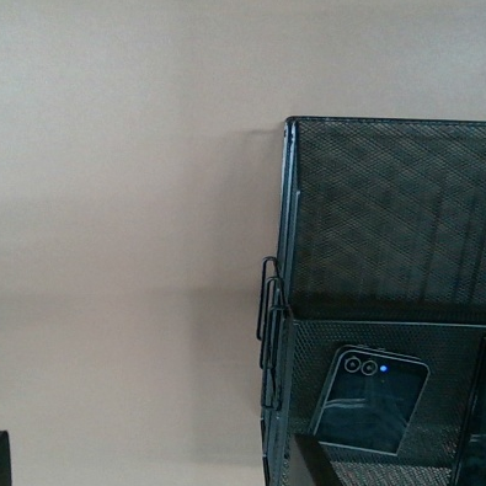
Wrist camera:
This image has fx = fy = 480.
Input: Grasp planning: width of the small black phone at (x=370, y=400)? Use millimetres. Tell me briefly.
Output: Something like 74 millimeters.
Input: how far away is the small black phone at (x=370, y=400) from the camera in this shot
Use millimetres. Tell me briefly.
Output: 368 millimeters.
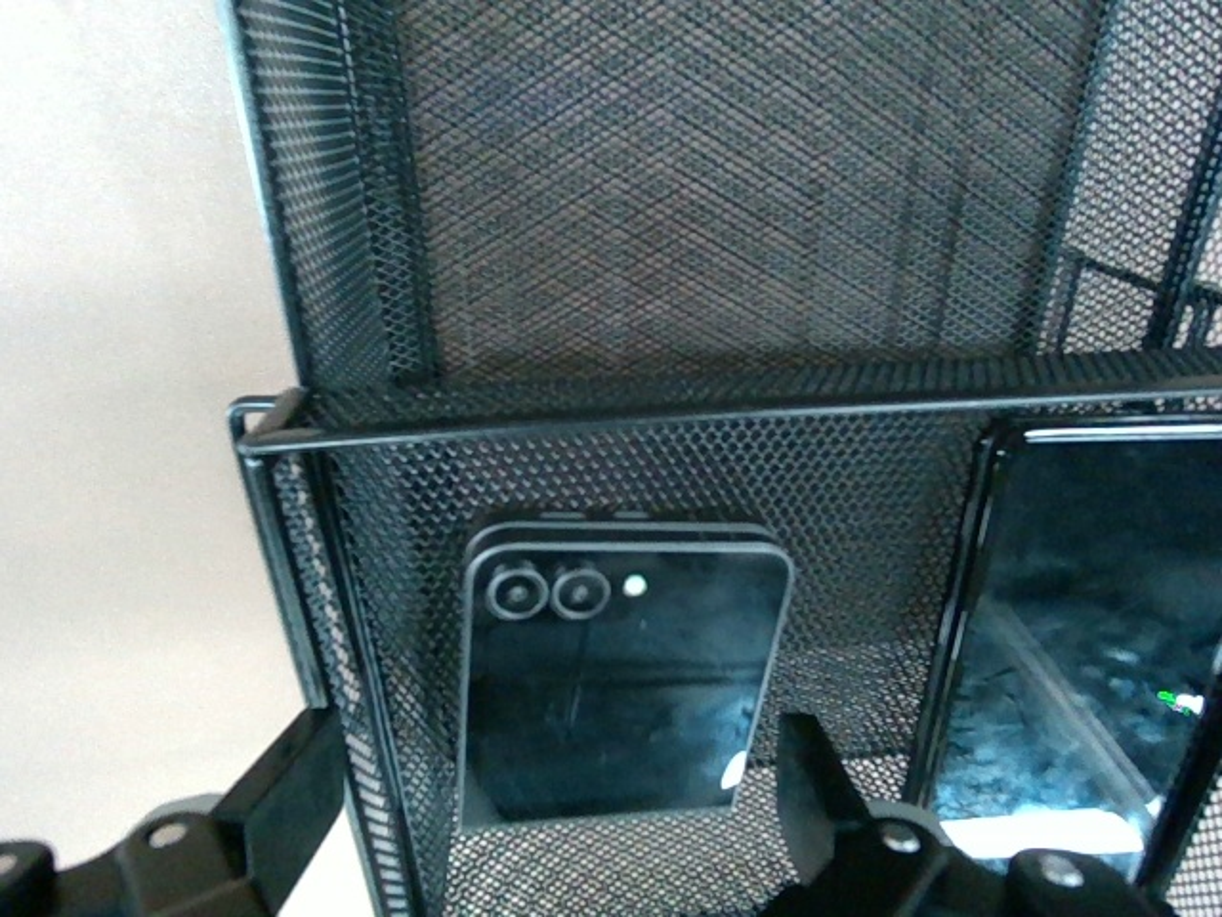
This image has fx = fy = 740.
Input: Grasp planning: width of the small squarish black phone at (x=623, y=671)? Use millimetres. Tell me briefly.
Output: Something like 71 millimeters.
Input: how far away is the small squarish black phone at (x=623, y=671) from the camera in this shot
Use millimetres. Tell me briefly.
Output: 171 millimeters.
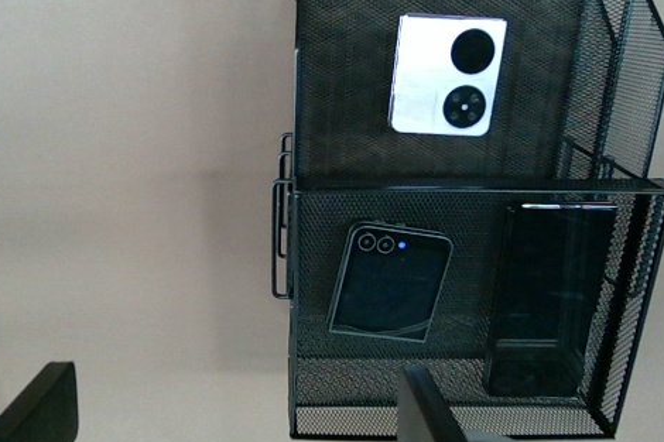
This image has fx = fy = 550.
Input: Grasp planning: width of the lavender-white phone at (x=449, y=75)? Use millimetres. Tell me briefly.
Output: Something like 74 millimeters.
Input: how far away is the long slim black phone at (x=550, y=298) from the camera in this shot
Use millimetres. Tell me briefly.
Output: 391 millimeters.
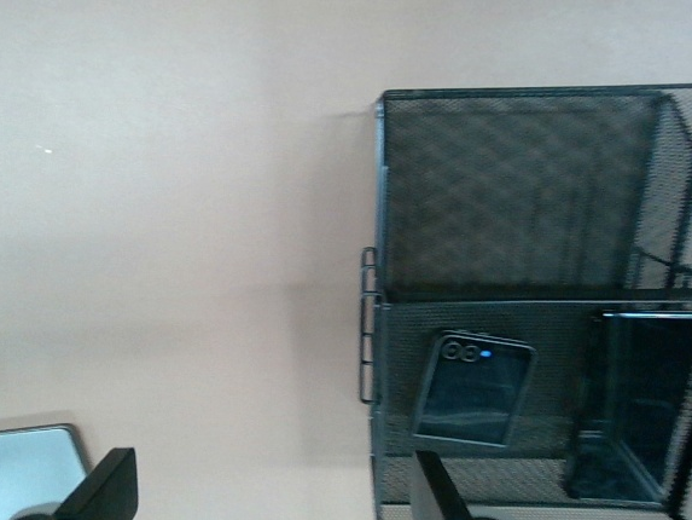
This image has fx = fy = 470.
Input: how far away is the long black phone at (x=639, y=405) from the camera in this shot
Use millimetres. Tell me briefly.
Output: 341 millimeters.
